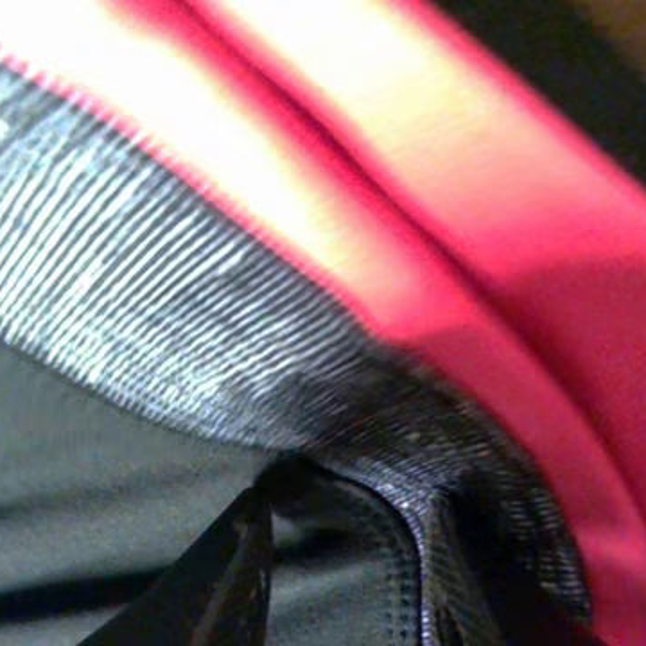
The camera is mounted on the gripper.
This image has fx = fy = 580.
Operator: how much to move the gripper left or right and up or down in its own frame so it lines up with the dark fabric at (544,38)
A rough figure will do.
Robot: Right by 3 centimetres / up by 7 centimetres
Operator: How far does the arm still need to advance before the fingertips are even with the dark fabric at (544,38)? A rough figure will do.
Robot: About 2 centimetres
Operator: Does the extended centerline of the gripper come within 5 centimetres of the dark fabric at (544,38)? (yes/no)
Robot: No
